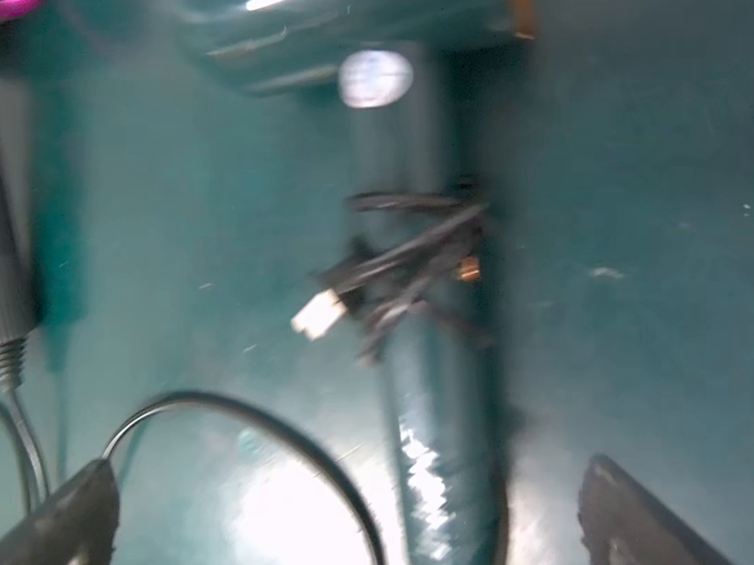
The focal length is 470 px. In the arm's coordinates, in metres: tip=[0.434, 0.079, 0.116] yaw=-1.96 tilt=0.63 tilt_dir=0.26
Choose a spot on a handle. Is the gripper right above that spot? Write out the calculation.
Handle: pixel (440, 463)
Spot straight below the gripper: (423, 391)
Gap right in the picture ~ 0.006 m
Gap up in the picture ~ -0.021 m
Picture right, in the arm's axes = (cos(yaw), sin(yaw)) = (cos(-1.96), sin(-1.96)) = (-0.379, -0.925)
Picture up, in the arm's axes = (-sin(yaw), cos(yaw)) = (0.925, -0.379)
Move = gap right * picture right + gap up * picture up = 0.006 * (-0.379, -0.925) + (-0.021) * (0.925, -0.379) = (-0.022, 0.002) m
New position = tip + move = (0.434, 0.079) + (-0.022, 0.002) = (0.412, 0.081) m
Length of the move = sqrt((-0.022)**2 + 0.002**2) = 0.022 m
Lined up (within 0.02 m)? 0.022 >= 0.02, so no
